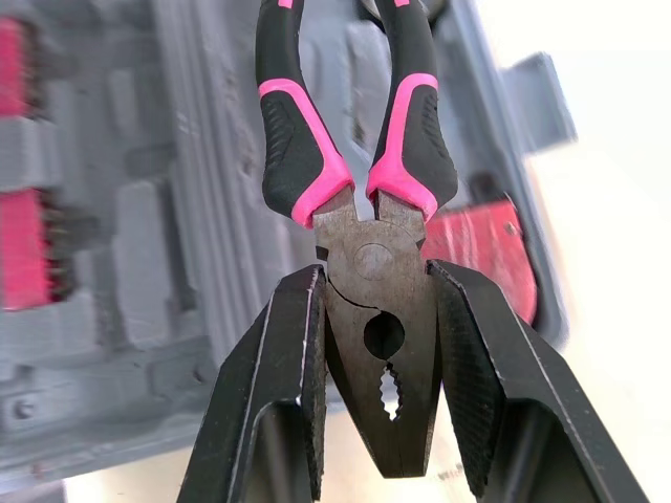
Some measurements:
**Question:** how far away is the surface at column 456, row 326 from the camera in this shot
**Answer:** 7.3 centimetres.

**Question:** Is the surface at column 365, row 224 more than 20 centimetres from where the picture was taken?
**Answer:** No.

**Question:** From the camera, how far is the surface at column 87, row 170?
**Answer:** 16.6 centimetres.

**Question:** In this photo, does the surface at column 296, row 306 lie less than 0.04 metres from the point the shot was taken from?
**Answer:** No.

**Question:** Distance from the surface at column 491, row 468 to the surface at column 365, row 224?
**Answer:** 5.2 centimetres.

